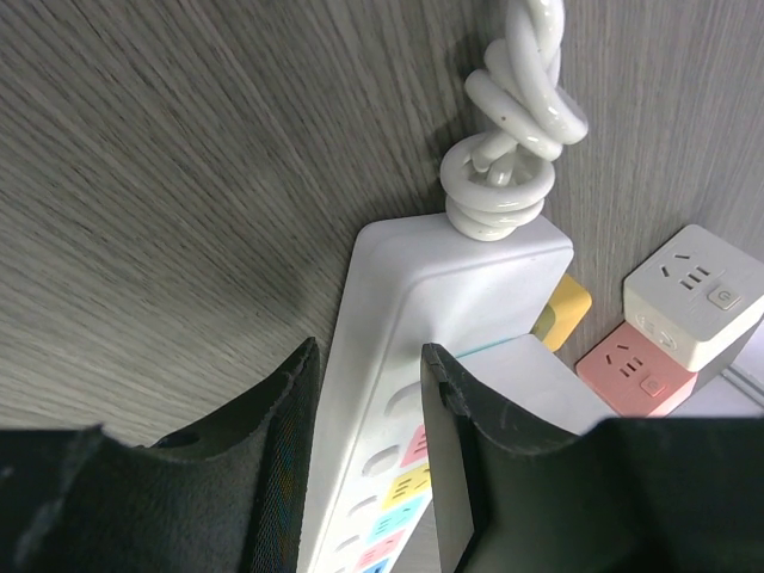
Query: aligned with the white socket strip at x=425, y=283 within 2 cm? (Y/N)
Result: N.
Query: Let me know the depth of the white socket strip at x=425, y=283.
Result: Approximately 13.2 cm.
